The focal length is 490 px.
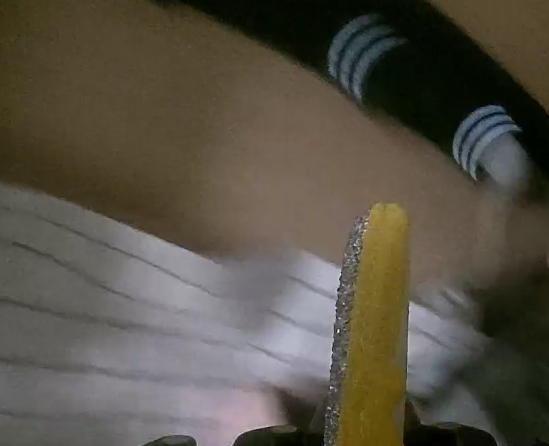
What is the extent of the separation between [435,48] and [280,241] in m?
0.194

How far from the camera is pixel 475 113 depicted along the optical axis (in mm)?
334

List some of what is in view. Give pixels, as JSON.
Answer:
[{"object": "yellow sponge", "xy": [372, 353]}]

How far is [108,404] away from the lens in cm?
35.4

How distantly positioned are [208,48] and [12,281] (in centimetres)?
20.7

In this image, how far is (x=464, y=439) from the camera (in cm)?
8.7

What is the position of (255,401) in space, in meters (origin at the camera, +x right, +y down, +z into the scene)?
(-0.020, 0.154, 0.415)

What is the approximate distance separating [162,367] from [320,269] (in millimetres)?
157

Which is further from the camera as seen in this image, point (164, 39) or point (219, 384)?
point (219, 384)

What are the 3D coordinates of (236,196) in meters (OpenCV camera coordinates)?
(-0.029, -0.020, 0.380)

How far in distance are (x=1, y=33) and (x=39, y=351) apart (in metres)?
0.220

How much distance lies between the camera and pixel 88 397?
0.345 metres

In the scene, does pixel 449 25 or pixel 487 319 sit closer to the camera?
pixel 449 25

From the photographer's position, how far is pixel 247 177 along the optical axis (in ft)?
1.227

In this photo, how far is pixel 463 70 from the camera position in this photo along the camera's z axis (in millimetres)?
319

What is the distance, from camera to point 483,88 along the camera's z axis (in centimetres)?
32.9

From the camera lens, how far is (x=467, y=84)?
0.324m
